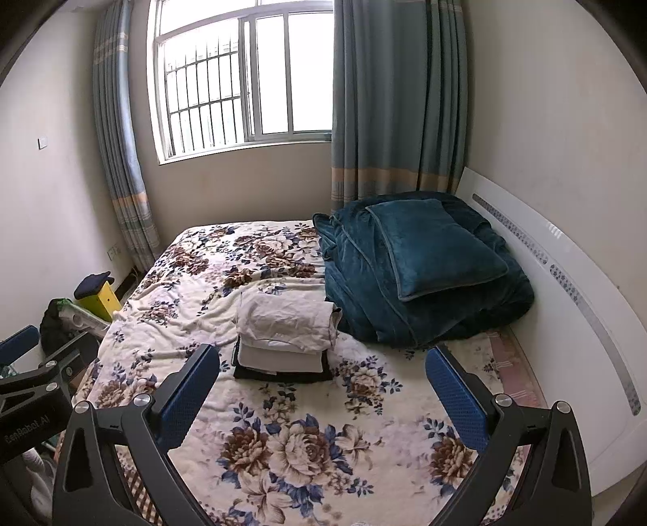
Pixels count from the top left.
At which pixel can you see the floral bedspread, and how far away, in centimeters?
[291, 441], 63.0cm

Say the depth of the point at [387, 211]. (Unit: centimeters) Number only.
121.0

